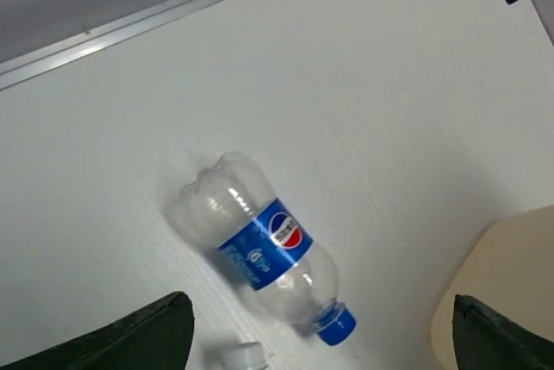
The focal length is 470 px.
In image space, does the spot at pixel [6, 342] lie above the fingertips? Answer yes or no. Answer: No.
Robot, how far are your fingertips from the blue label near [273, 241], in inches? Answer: Around 6.8 in, I'd say.
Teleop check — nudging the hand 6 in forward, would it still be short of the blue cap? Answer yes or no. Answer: no
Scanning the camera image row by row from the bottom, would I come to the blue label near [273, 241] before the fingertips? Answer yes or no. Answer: No.
